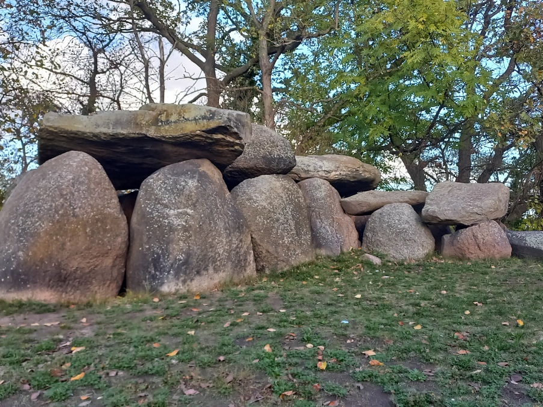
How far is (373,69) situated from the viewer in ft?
47.1

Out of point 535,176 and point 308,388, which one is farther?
point 535,176

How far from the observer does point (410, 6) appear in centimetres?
1251

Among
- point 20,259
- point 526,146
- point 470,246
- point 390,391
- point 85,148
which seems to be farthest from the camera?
point 526,146

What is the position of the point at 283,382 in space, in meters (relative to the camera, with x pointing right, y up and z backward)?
(0.09, -1.32, -3.98)

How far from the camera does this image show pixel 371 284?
25.3 feet

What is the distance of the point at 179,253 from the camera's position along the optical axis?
7219mm

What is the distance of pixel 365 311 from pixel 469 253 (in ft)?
14.5

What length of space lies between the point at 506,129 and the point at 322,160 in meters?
4.66

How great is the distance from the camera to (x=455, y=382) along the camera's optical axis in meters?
3.98

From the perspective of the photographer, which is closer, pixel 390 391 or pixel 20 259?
pixel 390 391

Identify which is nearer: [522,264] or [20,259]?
[20,259]

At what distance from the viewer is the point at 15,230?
6871mm

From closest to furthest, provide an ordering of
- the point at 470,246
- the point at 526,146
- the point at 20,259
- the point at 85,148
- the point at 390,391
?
the point at 390,391
the point at 20,259
the point at 85,148
the point at 470,246
the point at 526,146

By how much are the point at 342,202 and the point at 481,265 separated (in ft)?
10.1

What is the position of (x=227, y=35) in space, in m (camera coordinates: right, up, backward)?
(-1.54, 5.91, -19.01)

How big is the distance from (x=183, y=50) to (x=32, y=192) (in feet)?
39.5

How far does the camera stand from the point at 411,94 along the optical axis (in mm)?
13048

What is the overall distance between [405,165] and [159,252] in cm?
1051

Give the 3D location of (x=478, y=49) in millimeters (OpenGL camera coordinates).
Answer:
(5259, 3919, -13543)

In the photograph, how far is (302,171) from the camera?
10668mm

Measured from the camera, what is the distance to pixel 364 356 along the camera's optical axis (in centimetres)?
456

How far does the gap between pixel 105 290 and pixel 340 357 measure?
3754mm
